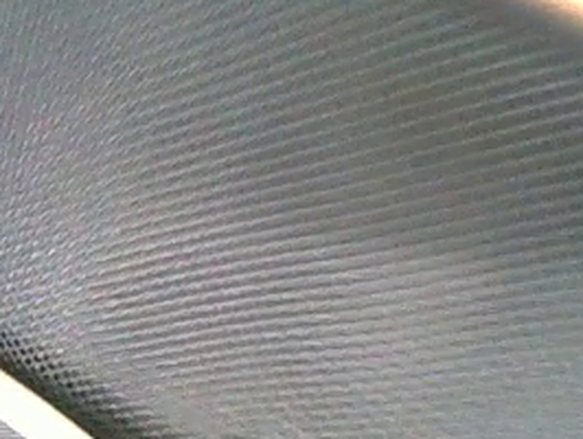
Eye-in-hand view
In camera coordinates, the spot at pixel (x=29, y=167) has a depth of 5.7in.
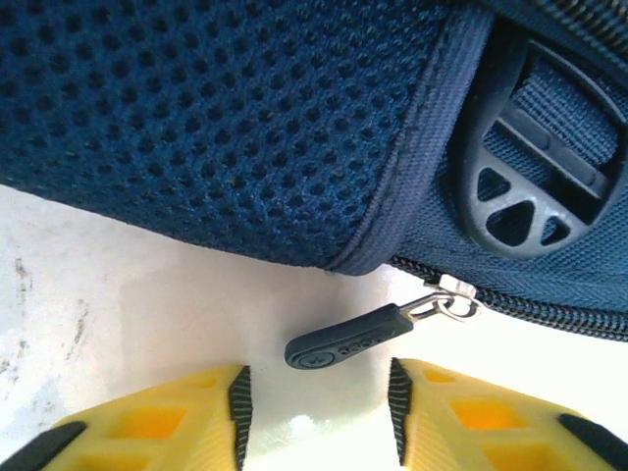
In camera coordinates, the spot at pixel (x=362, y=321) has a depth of 3.6in.
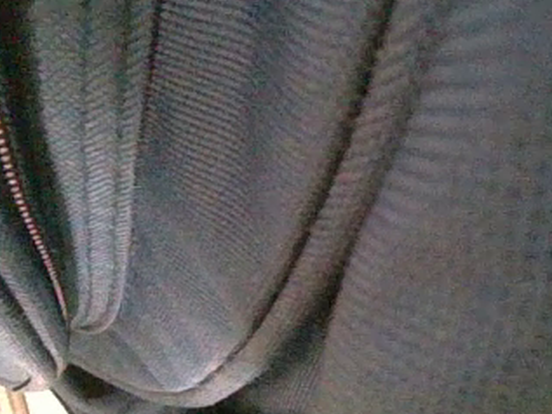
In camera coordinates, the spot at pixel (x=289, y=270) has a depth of 3.2in.
